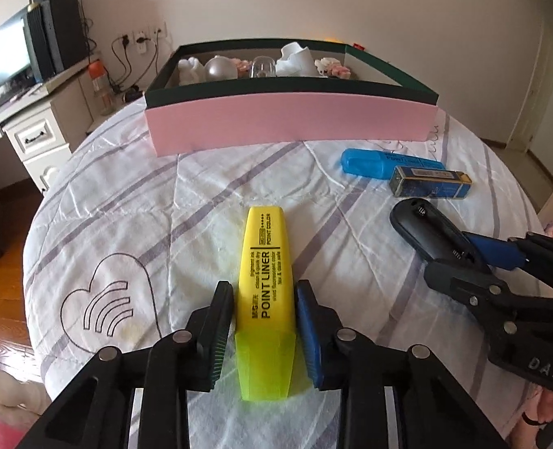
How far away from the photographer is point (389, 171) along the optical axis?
0.177 meters

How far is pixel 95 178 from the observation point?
166 mm

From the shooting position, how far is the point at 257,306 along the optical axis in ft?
0.333

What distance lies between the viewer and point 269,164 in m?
0.184

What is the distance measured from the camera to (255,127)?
0.636 ft

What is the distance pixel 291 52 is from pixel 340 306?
0.318 metres

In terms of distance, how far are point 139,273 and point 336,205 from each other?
0.415ft

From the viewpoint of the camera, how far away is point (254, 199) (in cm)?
16.0

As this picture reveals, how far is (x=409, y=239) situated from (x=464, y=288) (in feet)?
0.155

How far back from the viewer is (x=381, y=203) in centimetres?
16.6

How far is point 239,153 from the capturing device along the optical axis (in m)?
0.193

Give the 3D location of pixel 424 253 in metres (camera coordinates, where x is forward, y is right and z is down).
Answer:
(0.130, 0.089, 0.017)

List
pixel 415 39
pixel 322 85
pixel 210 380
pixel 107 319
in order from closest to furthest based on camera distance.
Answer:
1. pixel 210 380
2. pixel 107 319
3. pixel 322 85
4. pixel 415 39

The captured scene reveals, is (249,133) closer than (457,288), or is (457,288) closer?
(457,288)

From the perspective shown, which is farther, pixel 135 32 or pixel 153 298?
pixel 135 32

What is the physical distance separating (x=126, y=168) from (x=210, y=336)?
165mm

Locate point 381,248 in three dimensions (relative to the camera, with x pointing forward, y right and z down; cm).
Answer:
(14.1, 6.3, 1.4)

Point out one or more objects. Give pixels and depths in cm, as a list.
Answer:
- small blue carton (430, 182): 16.4 cm
- yellow highlighter (265, 282): 11.0 cm
- blue highlighter (373, 162): 17.7 cm
- striped quilt (145, 209): 14.9 cm
